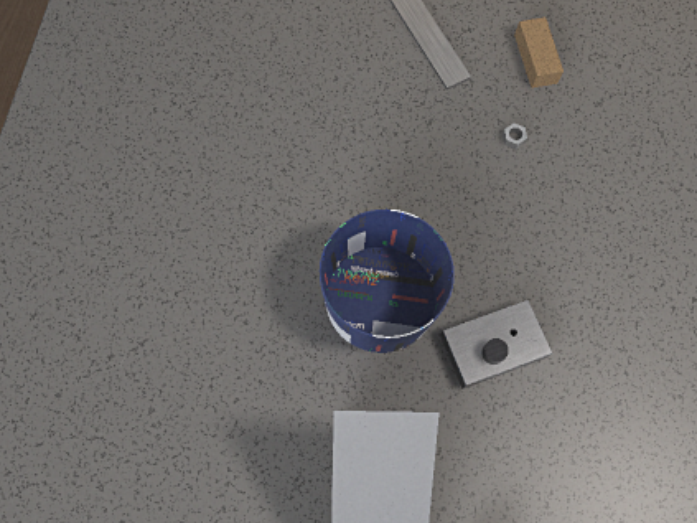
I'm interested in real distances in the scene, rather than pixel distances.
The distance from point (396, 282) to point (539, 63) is 24.9 centimeters.
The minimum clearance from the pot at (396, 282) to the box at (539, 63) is 20.5 centimeters.
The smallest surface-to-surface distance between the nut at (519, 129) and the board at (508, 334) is 14.9 centimeters.
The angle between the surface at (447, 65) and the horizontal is 1°.
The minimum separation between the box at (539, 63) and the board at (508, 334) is 21.5 centimeters.
